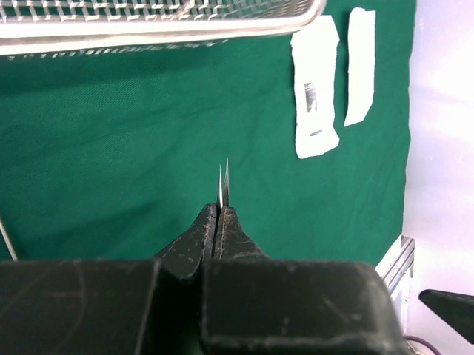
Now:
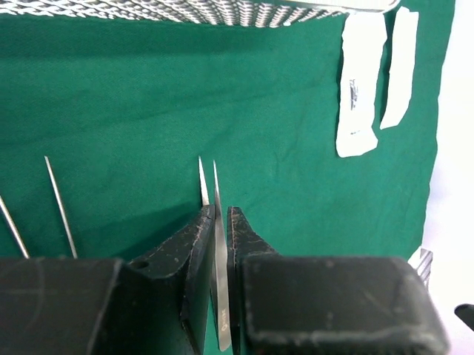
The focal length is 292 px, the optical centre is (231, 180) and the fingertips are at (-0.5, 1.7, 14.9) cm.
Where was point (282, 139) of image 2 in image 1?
[235, 148]
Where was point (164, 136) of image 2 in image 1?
[107, 158]
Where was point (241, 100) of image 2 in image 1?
[188, 115]
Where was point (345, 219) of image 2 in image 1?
[313, 217]
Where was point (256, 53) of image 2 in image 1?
[199, 69]
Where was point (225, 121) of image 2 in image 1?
[172, 137]
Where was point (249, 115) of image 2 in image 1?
[198, 128]
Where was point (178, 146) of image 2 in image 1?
[123, 165]
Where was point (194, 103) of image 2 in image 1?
[136, 124]
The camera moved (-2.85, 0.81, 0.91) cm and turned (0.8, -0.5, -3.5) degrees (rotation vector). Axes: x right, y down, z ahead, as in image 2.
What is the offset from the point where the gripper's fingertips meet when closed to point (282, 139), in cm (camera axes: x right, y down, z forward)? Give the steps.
Same point in image 1: (235, 148)
Lens distortion: small
Without the rotation = (235, 148) rotated by (-0.8, 0.5, 3.5) degrees = (239, 152)
Disparity in x = 239 − 282 = -43 px
Pixels from centre = 239 − 231 = 8 px
Depth = (focal length × move right − pixels from centre × move ahead) / disparity = (292 × (-2.85) − 8 × 0.91) / (-43) = (-832.2 − 7.28) / (-43) = -839.48 / (-43) = 19.5 cm
Right of the camera = (x − centre x) × depth / focal length = (282 − 231) × 19.5 / 292 = 3.4 cm
Down from the camera = (y − centre y) × depth / focal length = (139 − 180) × 19.5 / 292 = -2.7 cm
Offset = (right, down, depth) − fingertips = (3.4, -2.7, 19.5) − (-0.5, 1.7, 14.9) = (3.9, -4.4, 4.6) cm
Between the fingers? no
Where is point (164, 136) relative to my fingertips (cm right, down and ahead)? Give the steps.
Same point in image 1: (107, 158)
Lens distortion: small
Without the rotation = (107, 158) rotated by (-0.8, 0.5, 3.5) degrees = (112, 155)
Disparity in x = 112 − 164 = -52 px
Pixels from centre = 112 − 231 = -119 px
Depth = (focal length × move right − pixels from centre × move ahead) / disparity = (292 × (-2.85) − (-119) × 0.91) / (-52) = (-832.2 − (-108.29)) / (-52) = -723.91 / (-52) = 13.9 cm
Right of the camera = (x − centre x) × depth / focal length = (164 − 231) × 13.9 / 292 = -3.2 cm
Down from the camera = (y − centre y) × depth / focal length = (136 − 180) × 13.9 / 292 = -2.1 cm
Offset = (right, down, depth) − fingertips = (-3.2, -2.1, 13.9) − (-0.5, 1.7, 14.9) = (-2.7, -3.8, -1.0) cm
Between the fingers? no
